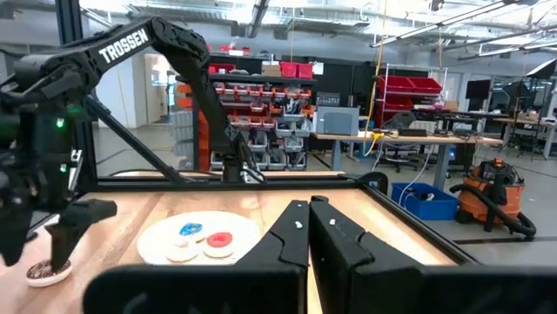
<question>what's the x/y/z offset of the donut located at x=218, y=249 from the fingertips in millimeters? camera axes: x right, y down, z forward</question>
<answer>[-107, 124, 330]</answer>
